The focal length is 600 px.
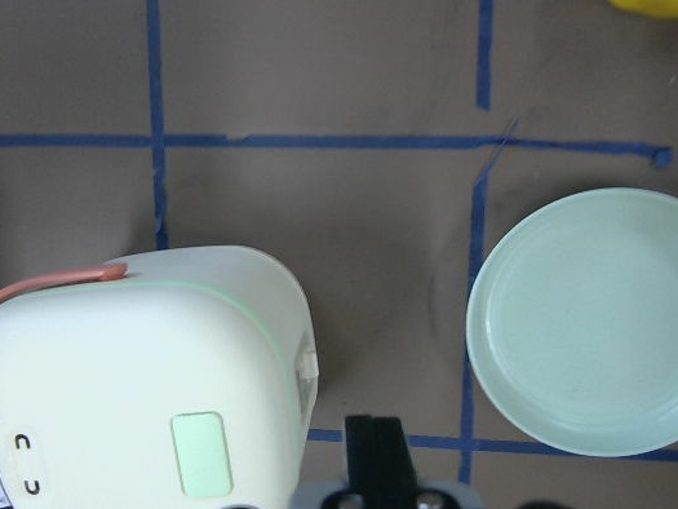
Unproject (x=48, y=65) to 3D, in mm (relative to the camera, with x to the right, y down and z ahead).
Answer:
(-210, -137, 426)

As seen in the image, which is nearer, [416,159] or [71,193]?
[416,159]

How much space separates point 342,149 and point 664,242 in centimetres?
22.3

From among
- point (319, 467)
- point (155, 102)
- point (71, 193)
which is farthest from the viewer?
point (319, 467)

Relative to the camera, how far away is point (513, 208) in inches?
16.40

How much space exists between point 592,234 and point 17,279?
1.428ft

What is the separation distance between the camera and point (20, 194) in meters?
0.457

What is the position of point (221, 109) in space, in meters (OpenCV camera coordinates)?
(-0.083, -0.102, 0.420)

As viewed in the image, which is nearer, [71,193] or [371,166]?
[371,166]

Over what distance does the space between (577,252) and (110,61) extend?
0.350m

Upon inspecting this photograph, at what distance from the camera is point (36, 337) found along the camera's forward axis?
287 millimetres

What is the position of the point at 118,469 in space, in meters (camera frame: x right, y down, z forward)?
(-0.110, 0.107, 0.299)

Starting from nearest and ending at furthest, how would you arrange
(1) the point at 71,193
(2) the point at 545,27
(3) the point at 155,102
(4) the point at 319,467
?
(2) the point at 545,27
(3) the point at 155,102
(1) the point at 71,193
(4) the point at 319,467

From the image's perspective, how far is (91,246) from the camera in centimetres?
46.3

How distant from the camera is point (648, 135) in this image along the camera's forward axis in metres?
0.392

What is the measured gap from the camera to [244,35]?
0.405 metres

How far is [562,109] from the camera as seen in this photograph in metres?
0.394

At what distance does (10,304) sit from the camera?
302 millimetres

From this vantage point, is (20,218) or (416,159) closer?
(416,159)

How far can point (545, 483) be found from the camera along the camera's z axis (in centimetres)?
47.3

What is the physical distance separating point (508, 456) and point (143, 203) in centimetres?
33.8

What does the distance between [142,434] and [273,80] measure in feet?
0.798
